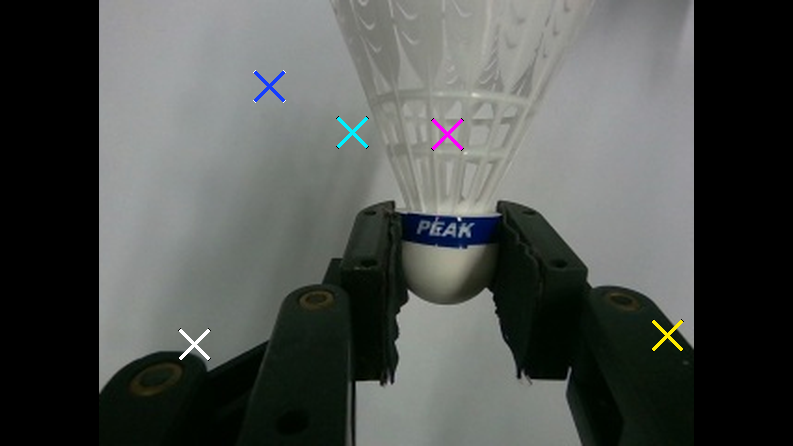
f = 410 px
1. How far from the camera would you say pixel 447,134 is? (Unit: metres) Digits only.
0.071
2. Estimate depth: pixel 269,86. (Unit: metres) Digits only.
0.209
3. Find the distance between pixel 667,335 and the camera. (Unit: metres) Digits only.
0.059
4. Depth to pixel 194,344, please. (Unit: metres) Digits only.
0.198
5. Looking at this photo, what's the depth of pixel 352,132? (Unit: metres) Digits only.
0.209
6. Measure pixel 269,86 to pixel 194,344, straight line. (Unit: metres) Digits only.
0.134
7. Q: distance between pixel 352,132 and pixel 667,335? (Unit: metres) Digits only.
0.175
